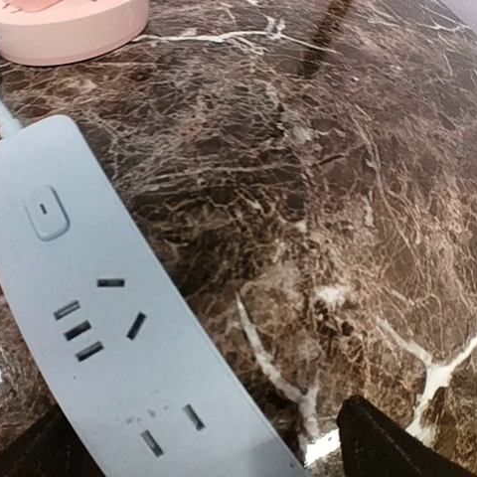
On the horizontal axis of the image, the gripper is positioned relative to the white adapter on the right.
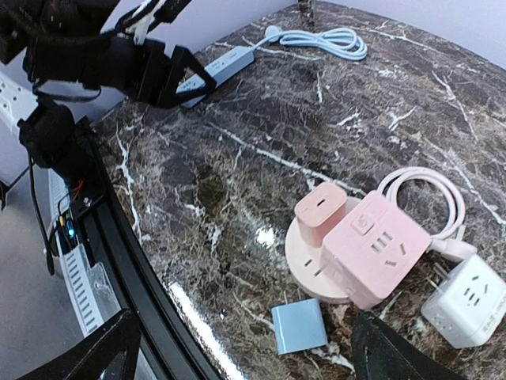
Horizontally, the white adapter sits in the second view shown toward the right.
